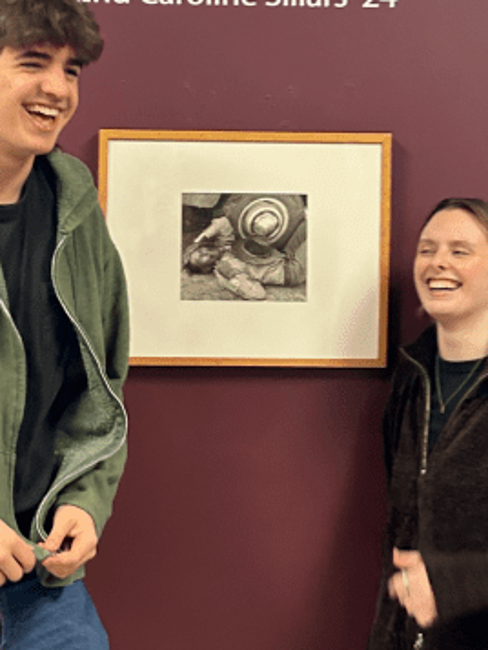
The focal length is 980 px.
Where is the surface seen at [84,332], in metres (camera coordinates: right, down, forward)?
(-0.28, 0.01, 1.70)

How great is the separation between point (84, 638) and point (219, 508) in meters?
0.59

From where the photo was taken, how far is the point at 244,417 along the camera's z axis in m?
2.26

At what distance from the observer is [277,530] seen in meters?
2.28

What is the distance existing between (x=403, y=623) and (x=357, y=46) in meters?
1.25

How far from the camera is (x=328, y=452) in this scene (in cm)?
227

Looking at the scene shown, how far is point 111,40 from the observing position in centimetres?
219

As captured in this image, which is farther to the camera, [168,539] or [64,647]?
[168,539]

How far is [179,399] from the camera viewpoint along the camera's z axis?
2254mm

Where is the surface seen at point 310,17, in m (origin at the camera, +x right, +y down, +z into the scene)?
(0.15, -0.70, 2.21)

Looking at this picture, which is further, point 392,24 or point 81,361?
point 392,24

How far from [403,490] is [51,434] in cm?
66

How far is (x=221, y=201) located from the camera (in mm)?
2211

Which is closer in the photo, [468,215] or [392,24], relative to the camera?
[468,215]

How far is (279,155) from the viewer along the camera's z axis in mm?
2204

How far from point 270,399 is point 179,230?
0.44m

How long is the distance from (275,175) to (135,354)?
1.69 feet

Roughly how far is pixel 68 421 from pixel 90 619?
36 centimetres

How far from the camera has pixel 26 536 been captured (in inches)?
65.8

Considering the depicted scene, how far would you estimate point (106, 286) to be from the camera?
182cm

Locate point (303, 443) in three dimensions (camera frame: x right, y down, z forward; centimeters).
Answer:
(14, 27, 227)
